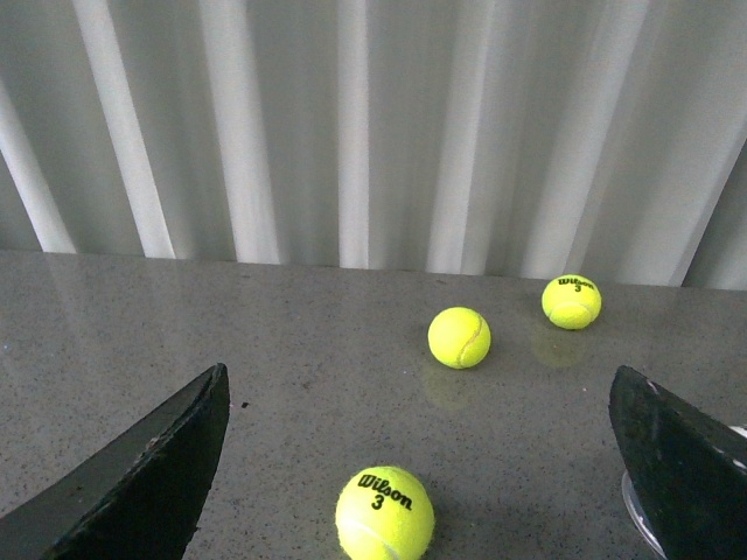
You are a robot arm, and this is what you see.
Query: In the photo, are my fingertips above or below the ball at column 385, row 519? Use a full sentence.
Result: The fingertips appear above the ball at column 385, row 519 in the photo.
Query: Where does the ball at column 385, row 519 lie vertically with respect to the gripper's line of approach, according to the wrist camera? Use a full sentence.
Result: Seen from the wrist camera, the ball at column 385, row 519 sits off the gripper axis vertically, at 209 millimeters down.
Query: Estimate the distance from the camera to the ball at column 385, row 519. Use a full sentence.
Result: The range from the camera to the ball at column 385, row 519 is 298 millimeters.
